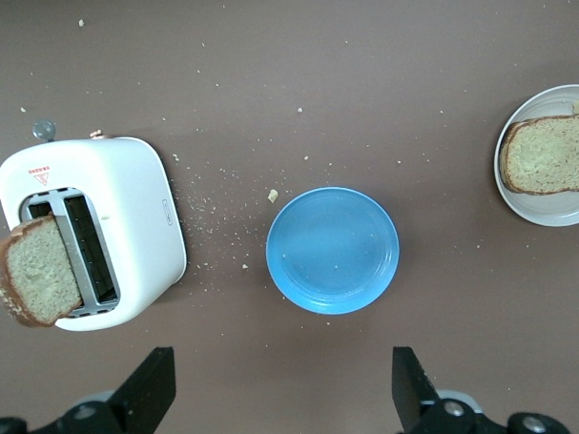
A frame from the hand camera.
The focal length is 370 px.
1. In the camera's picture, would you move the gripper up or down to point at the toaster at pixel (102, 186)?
up
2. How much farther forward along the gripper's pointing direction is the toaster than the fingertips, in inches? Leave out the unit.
9.6
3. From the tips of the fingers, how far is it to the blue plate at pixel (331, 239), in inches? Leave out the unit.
15.8
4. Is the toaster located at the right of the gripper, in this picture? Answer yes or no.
No.
